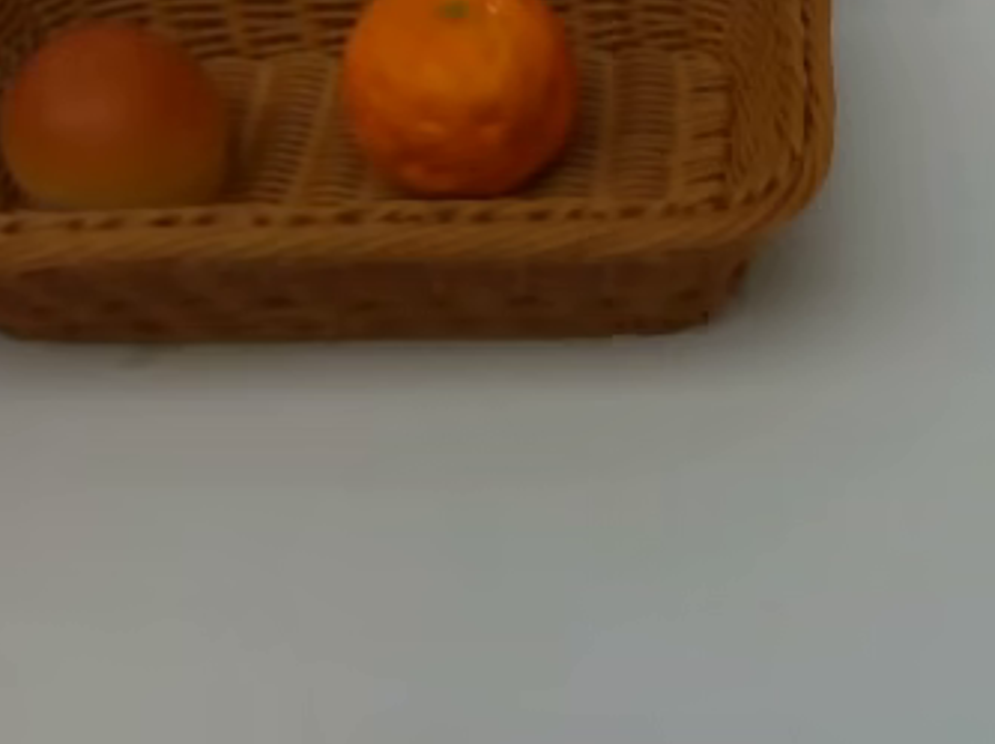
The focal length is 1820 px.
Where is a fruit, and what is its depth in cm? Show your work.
Location: (461, 73)
Opposite edges: (345, 82), (575, 82)
Span in the image = 575 - 345 = 230 px
True span ≈ 7.0 cm
Depth = focal length × true span / span in the image = 1820 × 7.0 / 230 = 55.4 cm
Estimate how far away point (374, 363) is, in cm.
54.7
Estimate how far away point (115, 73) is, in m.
0.544
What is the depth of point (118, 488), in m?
0.515
